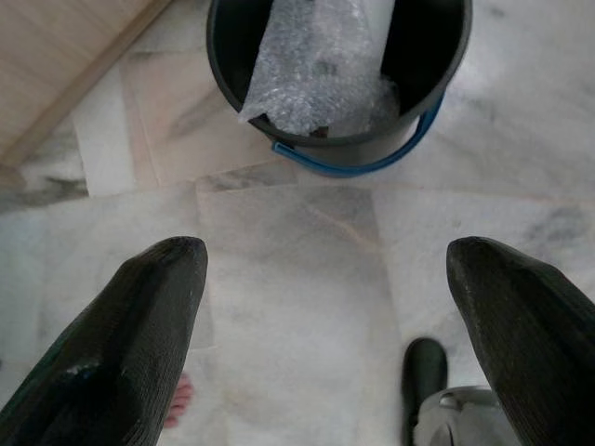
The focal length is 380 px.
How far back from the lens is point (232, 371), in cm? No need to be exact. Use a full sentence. The z-distance from the camera to point (232, 371) is 62 centimetres.
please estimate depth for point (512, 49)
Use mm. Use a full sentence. Seen from the camera, point (512, 49) lies at a depth of 628 millimetres.
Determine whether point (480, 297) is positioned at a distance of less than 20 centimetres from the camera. Yes
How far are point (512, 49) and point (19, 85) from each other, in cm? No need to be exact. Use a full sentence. The straight-line distance between point (512, 49) and point (19, 85) is 81 centimetres.
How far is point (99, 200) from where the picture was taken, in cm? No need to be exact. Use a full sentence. From where the picture was taken, point (99, 200) is about 71 centimetres away.
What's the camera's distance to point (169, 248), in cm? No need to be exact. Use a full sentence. Seen from the camera, point (169, 248) lies at a depth of 8 centimetres.
